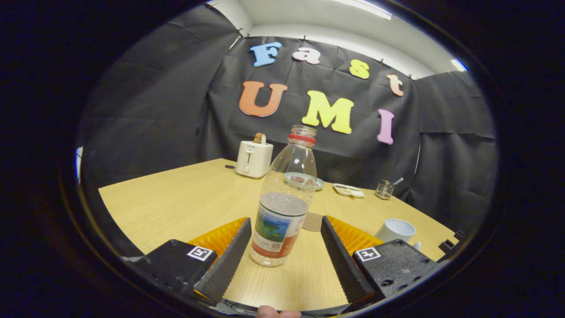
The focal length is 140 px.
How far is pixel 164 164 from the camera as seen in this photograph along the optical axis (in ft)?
2.144

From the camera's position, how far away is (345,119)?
0.894m

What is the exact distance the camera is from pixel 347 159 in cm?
89.8

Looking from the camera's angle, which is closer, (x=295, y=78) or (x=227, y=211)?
(x=227, y=211)

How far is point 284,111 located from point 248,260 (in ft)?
2.972

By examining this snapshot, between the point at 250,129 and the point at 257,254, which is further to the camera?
the point at 250,129

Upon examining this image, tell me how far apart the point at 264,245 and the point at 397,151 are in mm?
1207

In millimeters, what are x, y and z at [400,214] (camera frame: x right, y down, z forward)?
(466, 235, 421)

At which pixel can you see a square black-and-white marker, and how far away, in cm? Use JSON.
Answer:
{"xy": [201, 253], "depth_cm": 6.4}

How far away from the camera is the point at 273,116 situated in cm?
87.9

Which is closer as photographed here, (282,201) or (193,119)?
(282,201)

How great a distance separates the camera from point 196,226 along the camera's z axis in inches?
8.44

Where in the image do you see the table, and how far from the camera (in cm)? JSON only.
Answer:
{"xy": [176, 203], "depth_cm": 25.7}

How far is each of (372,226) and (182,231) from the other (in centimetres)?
46.7

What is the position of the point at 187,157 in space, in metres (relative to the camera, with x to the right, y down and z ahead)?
(-0.671, -0.058, 0.813)

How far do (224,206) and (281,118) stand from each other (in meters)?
0.731

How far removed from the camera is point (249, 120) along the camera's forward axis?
869 millimetres

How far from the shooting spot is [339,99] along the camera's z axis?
893mm

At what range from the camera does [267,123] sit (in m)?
0.875
